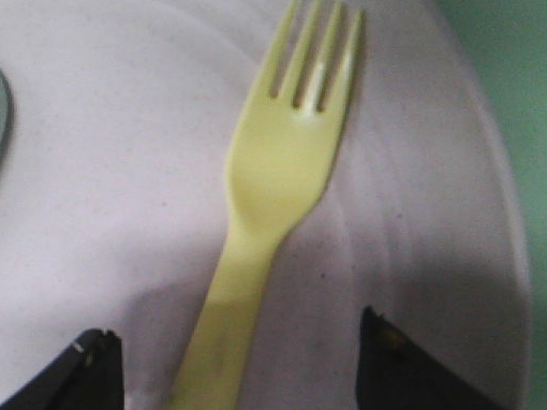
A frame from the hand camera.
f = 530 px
[request] Horizontal position check: is the fork at (285, 142) right or left of the plate at (94, 230) in the image?
[reply] Right
[request] Down or up in the picture: which way must the fork at (285, 142) go to end up at the plate at (94, 230)?
[reply] Down
